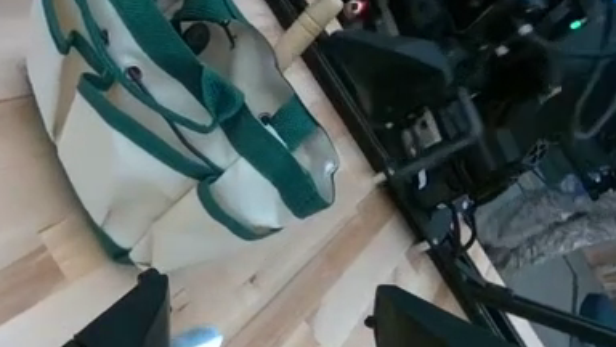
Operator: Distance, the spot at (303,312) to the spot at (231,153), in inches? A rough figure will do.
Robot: 9in
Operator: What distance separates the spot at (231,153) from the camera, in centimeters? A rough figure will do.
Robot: 28cm
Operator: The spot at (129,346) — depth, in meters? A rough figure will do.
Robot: 0.07m
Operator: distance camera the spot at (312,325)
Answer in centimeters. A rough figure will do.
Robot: 46cm
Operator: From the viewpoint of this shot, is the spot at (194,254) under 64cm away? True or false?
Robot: true
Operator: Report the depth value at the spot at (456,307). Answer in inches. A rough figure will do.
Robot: 28in
